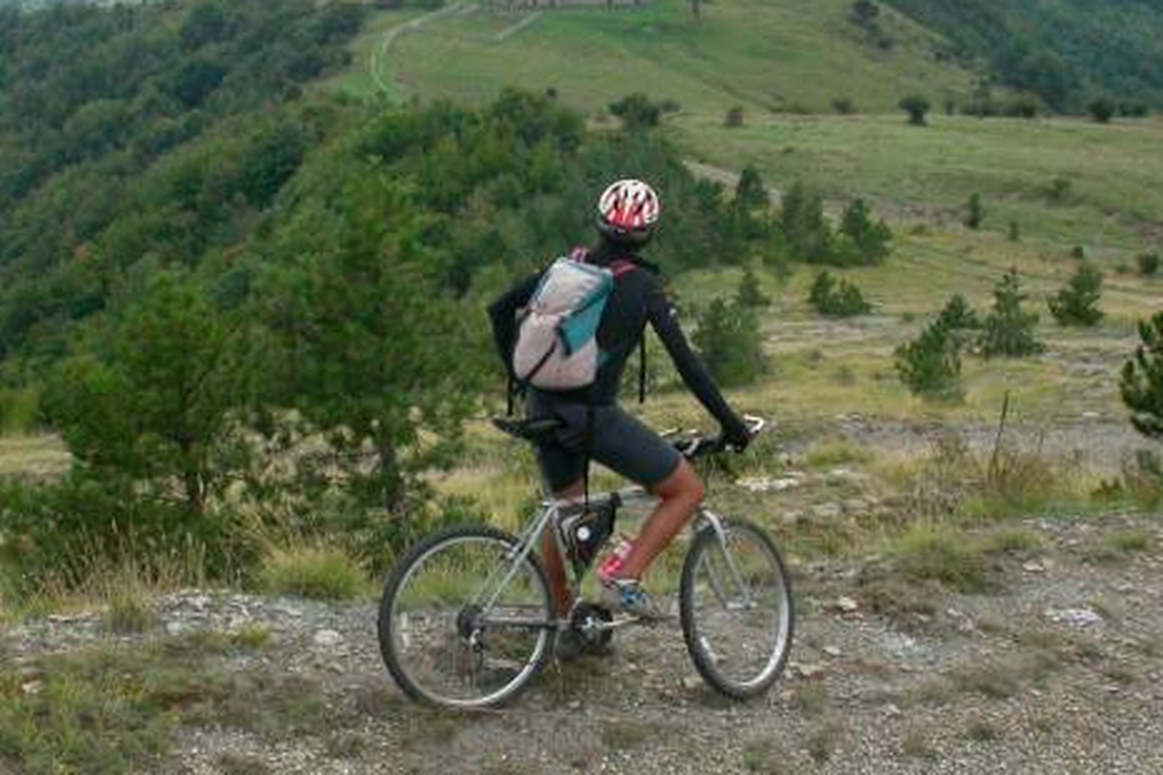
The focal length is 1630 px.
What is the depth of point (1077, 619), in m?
7.484
